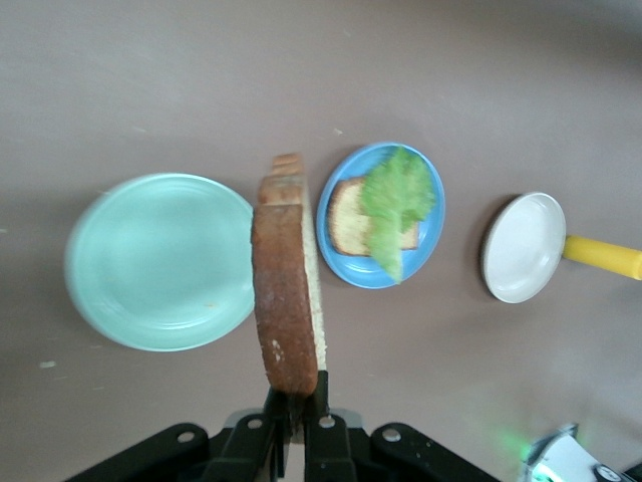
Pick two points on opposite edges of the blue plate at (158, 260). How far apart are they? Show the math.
Real size ≈ 19.7 cm
Edge pixels: (156, 175), (161, 351)
Apparent size = √((161 − 156)² + (351 − 175)²) = 176 px
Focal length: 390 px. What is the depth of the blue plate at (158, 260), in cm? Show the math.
Distance = focal length × real size / apparent size = 390 × 19.7 / 176 = 43.7 cm
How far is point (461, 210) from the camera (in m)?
0.618
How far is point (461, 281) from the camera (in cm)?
66.0
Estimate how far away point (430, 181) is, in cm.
55.3
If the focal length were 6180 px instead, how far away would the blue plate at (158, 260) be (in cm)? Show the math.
Distance = focal length × real size / apparent size = 6180 × 19.7 / 176 = 691.7 cm
